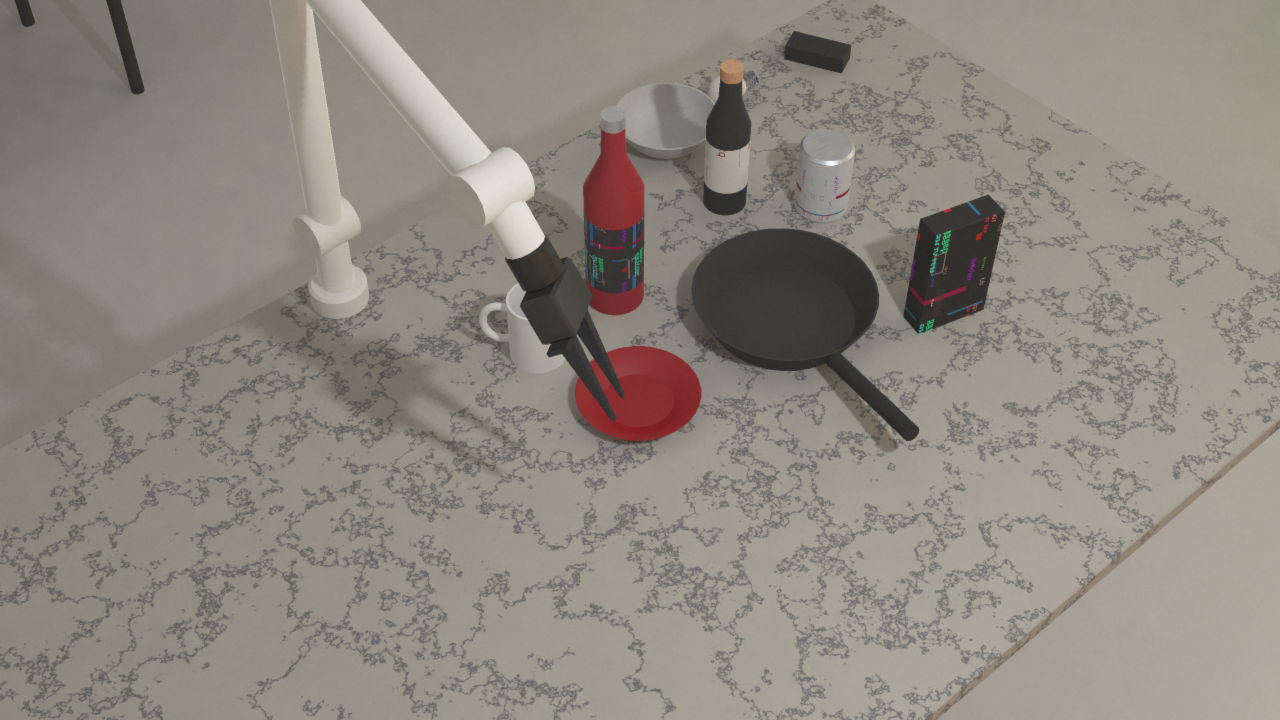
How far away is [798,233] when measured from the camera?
2201 millimetres

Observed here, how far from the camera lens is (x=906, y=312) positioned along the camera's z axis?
2.143 m

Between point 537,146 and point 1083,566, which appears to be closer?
point 1083,566

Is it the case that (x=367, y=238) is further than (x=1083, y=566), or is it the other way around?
(x=367, y=238)

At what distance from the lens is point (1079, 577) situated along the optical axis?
1878 millimetres

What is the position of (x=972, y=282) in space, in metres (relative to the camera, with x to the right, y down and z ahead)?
(0.422, -0.098, 2.110)

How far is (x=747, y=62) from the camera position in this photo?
252.1 centimetres

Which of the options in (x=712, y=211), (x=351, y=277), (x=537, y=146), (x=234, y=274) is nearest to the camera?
(x=351, y=277)

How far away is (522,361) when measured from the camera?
207.8 cm

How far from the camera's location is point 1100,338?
6.993ft

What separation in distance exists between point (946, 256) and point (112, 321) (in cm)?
171.6

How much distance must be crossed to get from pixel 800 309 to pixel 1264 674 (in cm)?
103.4

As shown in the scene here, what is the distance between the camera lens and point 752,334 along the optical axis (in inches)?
83.79

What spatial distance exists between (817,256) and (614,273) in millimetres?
287

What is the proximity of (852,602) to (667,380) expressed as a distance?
0.385 metres

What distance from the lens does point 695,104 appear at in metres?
2.405

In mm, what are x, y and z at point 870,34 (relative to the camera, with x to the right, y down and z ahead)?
(357, -504, 2571)
